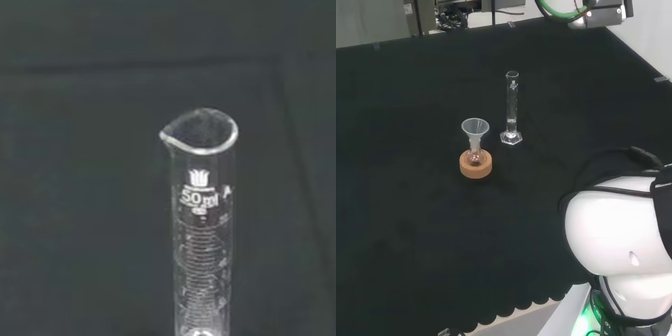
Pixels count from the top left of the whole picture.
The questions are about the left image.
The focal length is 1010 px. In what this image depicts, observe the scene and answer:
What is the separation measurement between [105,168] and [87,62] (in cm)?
11.9

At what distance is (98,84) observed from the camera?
0.742 metres

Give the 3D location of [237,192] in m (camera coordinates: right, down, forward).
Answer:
(0.045, 0.016, 0.656)

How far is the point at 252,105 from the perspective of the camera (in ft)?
2.361

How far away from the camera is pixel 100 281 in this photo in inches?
23.76

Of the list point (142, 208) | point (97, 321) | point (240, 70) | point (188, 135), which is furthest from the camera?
point (240, 70)

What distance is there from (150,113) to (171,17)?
12.0cm

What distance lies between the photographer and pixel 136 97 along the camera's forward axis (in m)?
0.728

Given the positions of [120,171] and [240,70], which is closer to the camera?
[120,171]

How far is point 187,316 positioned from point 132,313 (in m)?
0.120

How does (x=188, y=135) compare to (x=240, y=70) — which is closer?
(x=188, y=135)

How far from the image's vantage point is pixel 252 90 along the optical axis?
0.732 meters

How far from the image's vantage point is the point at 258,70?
0.750 metres

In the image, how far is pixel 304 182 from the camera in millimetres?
662

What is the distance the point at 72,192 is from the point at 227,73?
0.162 m

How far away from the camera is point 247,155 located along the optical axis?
68.2 centimetres

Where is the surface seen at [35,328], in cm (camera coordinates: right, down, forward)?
(-7.5, 9.1, 57.9)
